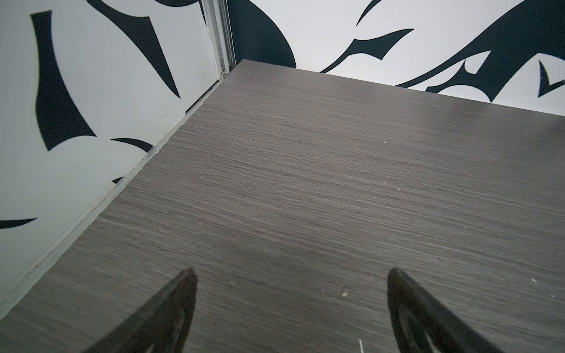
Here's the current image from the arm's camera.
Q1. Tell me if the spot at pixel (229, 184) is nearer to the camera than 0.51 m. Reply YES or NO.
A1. YES.

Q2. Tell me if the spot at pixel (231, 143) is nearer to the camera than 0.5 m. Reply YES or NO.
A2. YES.

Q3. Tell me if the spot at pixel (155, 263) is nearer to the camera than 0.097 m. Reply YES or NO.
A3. NO.

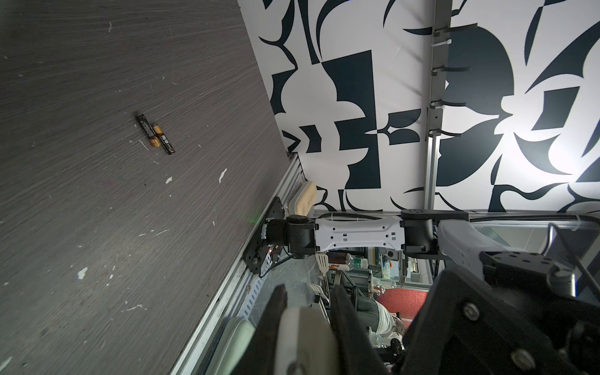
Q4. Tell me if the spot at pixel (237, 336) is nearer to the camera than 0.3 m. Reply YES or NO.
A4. NO.

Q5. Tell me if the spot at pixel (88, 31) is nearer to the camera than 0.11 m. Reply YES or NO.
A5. NO.

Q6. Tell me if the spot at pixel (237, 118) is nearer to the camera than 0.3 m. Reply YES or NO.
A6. NO.

